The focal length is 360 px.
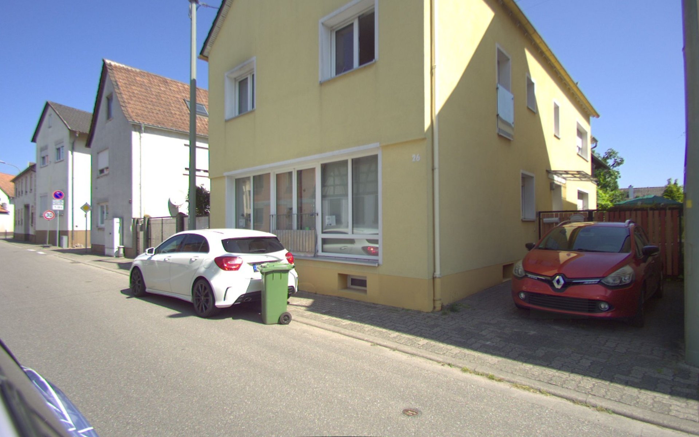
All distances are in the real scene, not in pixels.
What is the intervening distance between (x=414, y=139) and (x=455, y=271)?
2.43m

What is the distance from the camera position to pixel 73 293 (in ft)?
26.1

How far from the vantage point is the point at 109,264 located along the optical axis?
44.9ft

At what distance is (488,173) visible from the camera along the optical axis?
25.8ft

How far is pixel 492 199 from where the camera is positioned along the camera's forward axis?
798 cm

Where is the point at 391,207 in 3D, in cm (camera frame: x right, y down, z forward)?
(86, -18, 651)

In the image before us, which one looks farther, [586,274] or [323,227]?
[323,227]

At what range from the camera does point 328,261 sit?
24.9 ft

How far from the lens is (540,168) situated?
10781 millimetres

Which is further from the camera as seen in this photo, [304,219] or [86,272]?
[86,272]

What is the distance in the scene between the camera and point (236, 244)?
240 inches

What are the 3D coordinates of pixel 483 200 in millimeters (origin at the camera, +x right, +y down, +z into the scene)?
(2942, -354, 7653)

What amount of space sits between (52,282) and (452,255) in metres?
10.2

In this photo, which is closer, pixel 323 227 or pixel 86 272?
pixel 323 227

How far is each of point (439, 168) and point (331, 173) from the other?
2.80m

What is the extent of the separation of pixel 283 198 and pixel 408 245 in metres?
4.12

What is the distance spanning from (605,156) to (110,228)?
32.5 m

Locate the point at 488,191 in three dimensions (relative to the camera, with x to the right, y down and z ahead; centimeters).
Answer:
(311, -53, 783)

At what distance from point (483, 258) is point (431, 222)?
7.31 feet

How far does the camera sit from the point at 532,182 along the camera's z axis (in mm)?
10512

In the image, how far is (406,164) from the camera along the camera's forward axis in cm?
631

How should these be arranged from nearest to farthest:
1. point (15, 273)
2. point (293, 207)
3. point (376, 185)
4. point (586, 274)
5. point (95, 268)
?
point (586, 274) → point (376, 185) → point (293, 207) → point (15, 273) → point (95, 268)

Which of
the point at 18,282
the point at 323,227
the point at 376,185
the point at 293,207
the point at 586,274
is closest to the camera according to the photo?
the point at 586,274
